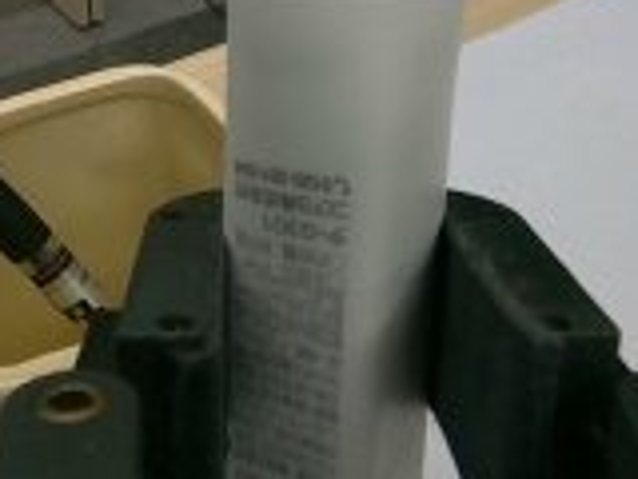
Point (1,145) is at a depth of 8 inches.
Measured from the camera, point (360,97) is 3 inches away.
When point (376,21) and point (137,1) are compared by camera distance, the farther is point (137,1).
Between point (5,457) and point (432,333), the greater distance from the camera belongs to point (432,333).
